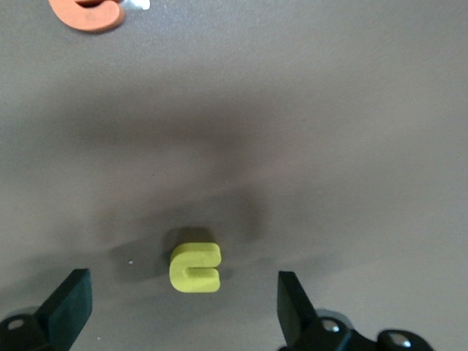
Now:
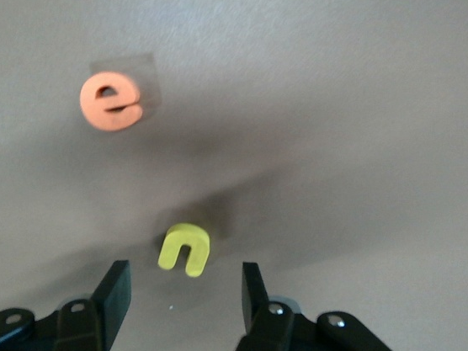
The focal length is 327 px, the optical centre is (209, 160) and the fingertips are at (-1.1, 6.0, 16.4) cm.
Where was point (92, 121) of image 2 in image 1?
[60, 14]
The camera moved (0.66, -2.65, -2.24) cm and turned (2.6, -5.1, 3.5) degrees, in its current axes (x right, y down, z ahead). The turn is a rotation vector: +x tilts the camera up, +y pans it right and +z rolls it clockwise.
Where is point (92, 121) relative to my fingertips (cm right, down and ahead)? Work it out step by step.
In image 1: (60, 14)
Lens distortion: small
Without the rotation = (60, 14) rotated by (-2.6, 5.1, -3.5) degrees = (89, 44)
Parallax in y = 44 - 121 = -77 px
Pixels from centre = 44 - 160 = -116 px
Depth = (focal length * move down - pixels from centre * move ahead) / parallax = (327 * (-2.65) - (-116) * (-2.24)) / (-77) = (-866.55 - 259.84) / (-77) = -1126.39 / (-77) = 14.6 cm
Right of the camera = (x - centre x) * depth / focal length = (92 - 209) * 14.6 / 327 = -5.2 cm
Down from the camera = (y - centre y) * depth / focal length = (121 - 160) * 14.6 / 327 = -1.7 cm
Offset = (right, down, depth) - fingertips = (-5.2, -1.7, 14.6) - (-1.1, 6.0, 16.4) = (-4.1, -7.7, -1.8) cm
Between the fingers? no
